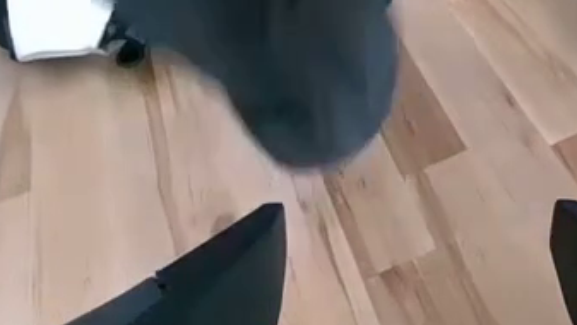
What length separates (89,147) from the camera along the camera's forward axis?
412mm

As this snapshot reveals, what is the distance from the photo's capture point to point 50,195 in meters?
0.397

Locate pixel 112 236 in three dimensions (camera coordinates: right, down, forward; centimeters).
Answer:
(-10.6, 4.5, 36.5)

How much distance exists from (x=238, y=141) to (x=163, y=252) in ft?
0.278

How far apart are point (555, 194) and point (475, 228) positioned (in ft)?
0.167

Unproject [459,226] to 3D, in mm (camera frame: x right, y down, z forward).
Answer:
(96, 36, 304)

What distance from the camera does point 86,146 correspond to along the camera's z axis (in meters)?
0.414

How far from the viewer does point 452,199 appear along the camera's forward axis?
314 mm

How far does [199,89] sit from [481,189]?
0.216 m

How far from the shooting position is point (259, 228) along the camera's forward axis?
0.308 feet

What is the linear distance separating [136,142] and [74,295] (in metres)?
0.107

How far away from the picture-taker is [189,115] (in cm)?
40.5

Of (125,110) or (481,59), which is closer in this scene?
(481,59)

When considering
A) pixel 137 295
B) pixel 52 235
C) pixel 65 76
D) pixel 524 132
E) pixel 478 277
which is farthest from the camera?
pixel 65 76

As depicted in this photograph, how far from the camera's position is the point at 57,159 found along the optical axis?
0.413 metres

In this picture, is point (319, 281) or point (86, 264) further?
point (86, 264)

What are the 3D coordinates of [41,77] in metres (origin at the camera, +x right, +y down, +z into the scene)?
(-0.191, -0.068, 0.468)

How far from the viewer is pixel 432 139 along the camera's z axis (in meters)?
0.340

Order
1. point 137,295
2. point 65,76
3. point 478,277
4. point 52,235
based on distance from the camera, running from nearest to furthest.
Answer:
point 137,295 < point 478,277 < point 52,235 < point 65,76

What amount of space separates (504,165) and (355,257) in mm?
104

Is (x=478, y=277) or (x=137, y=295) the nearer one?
(x=137, y=295)

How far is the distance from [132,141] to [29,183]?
2.86 inches

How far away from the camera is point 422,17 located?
39.8 centimetres
